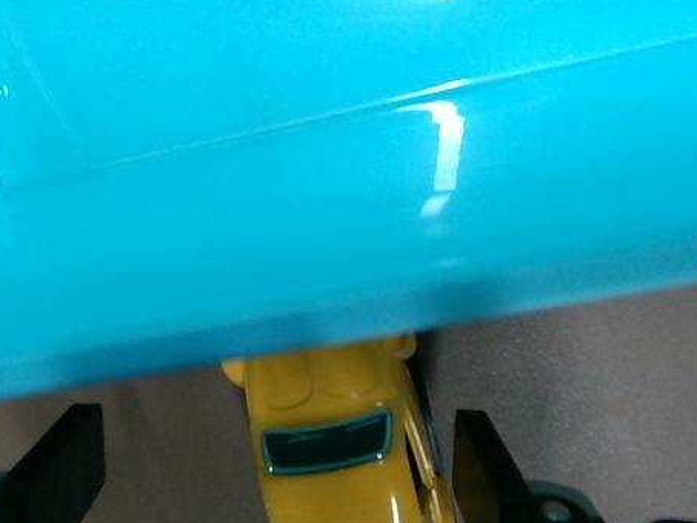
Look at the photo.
**What's the fingertip-to-target distance if the target is the teal bin seen at column 282, row 74? A rough figure will do.**
About 10 cm.

